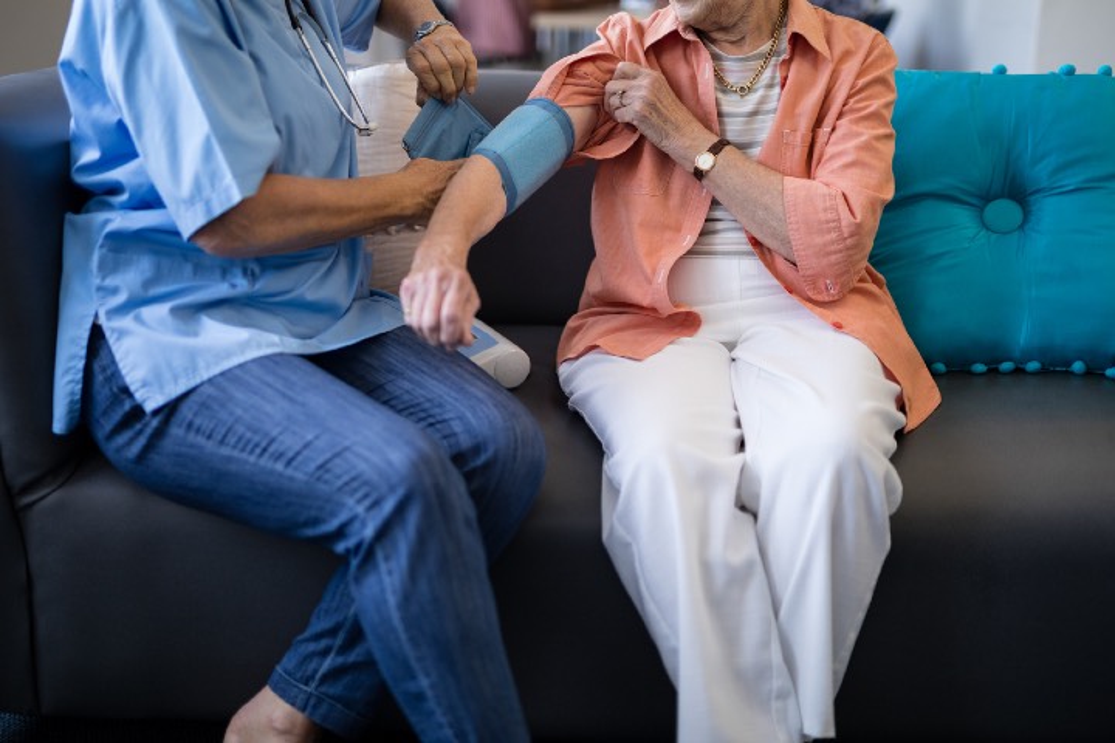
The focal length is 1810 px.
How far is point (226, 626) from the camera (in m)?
1.94
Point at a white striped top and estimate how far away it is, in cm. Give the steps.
Position in the image: (742, 136)
Edge pixels: (719, 254), (782, 31)
Apparent size = sqrt((782 - 719)^2 + (254 - 31)^2) = 232 px
Real size ≈ 27.3 cm
Distance = focal length * real size / apparent size = 1810 * 27.3 / 232 = 213.0 cm
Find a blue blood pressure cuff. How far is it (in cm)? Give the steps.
Position in the image: (528, 147)
Edge pixels: (507, 212), (553, 102)
Apparent size = sqrt((553 - 507)^2 + (212 - 102)^2) = 119 px
Real size ≈ 13.4 cm
Distance = focal length * real size / apparent size = 1810 * 13.4 / 119 = 203.8 cm
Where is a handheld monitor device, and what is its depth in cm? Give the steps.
Position in the image: (497, 356)
Edge pixels: (473, 335), (524, 380)
Apparent size = sqrt((524 - 473)^2 + (380 - 335)^2) = 68 px
Real size ≈ 8.1 cm
Distance = focal length * real size / apparent size = 1810 * 8.1 / 68 = 215.6 cm
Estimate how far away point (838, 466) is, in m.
1.85
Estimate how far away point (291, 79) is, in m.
1.87
